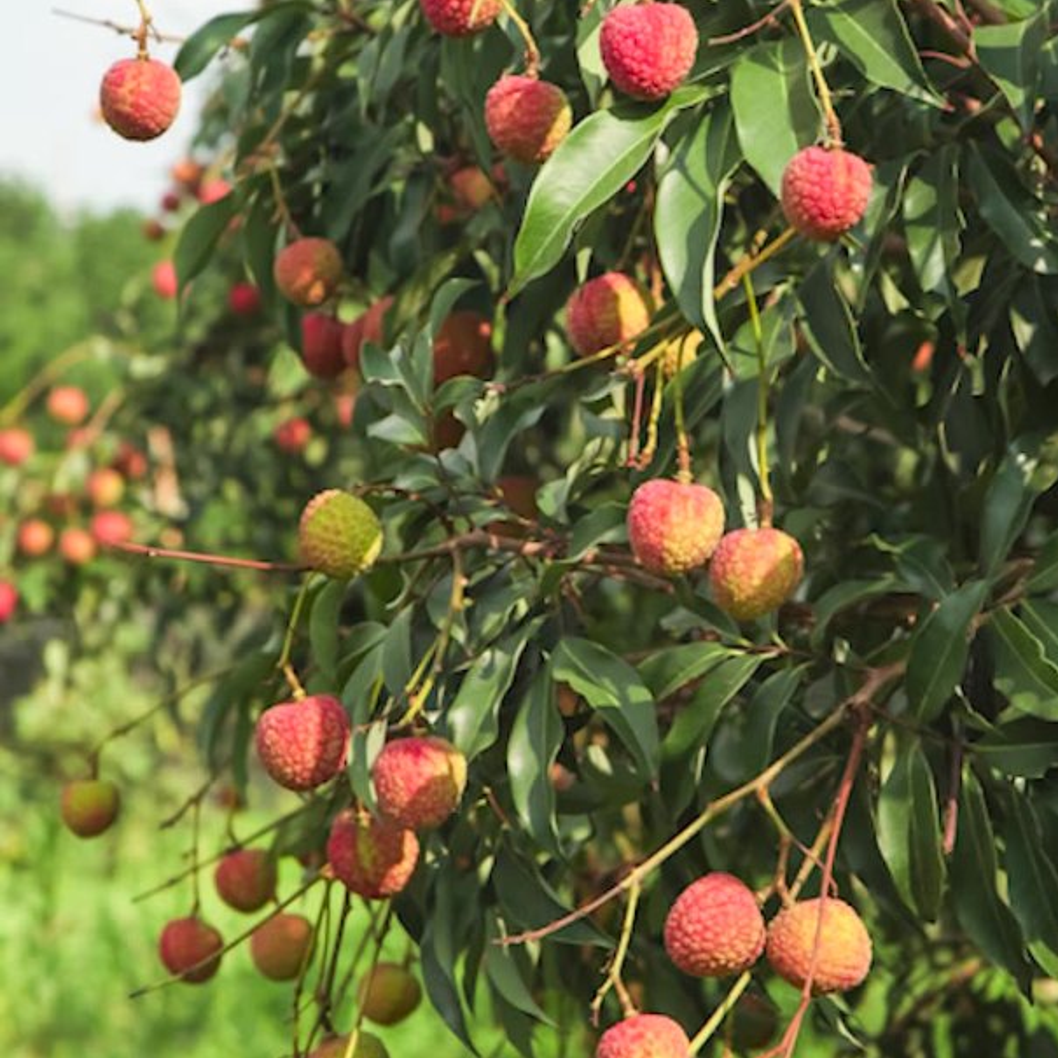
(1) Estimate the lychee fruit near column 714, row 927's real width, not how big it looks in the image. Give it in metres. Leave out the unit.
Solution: 0.033
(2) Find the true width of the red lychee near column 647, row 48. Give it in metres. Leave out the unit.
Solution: 0.031
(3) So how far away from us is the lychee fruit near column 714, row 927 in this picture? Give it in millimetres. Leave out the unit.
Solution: 1066
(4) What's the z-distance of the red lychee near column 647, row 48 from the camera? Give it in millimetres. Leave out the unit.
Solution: 1035
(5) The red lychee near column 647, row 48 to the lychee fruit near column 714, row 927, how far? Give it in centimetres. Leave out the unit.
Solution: 28.4
